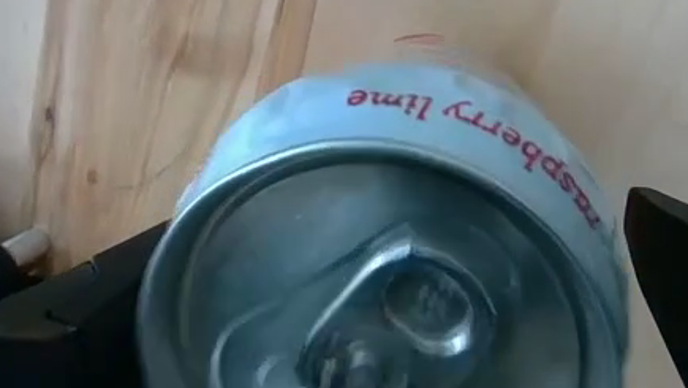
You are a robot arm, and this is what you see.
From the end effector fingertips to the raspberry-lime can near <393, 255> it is 4.2 centimeters.
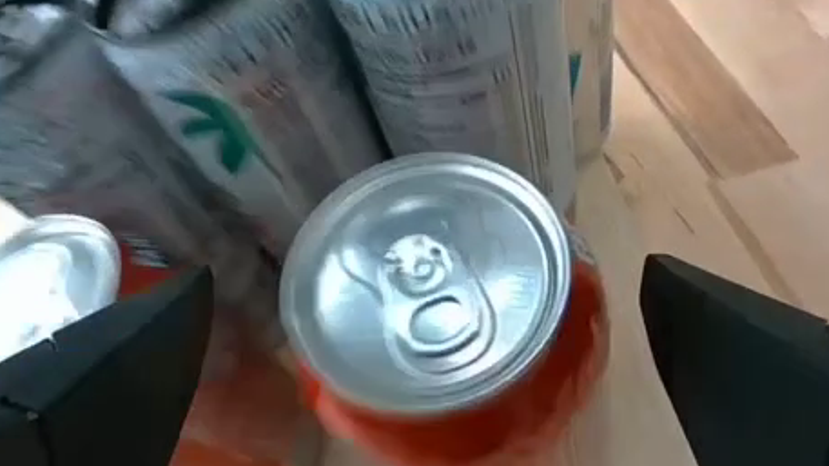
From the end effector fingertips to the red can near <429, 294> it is 0.4 centimeters.
